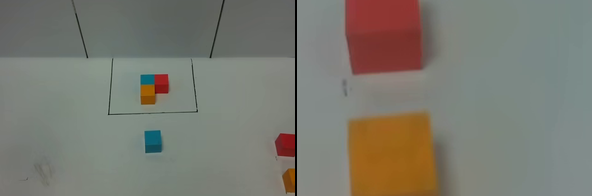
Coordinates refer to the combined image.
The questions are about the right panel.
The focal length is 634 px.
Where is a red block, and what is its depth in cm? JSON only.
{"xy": [384, 19], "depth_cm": 39.4}
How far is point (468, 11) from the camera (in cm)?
45.6
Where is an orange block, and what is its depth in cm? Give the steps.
Position in the image: (394, 168)
Edge pixels: (351, 180), (435, 168)
Span in the image = sqrt((435 - 351)**2 + (180 - 168)**2) = 85 px
Physical span ~ 4.5 cm
Distance = focal length * physical span / span in the image = 634 * 4.5 / 85 = 33.6 cm
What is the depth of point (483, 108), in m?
0.409
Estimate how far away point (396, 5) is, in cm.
40.1
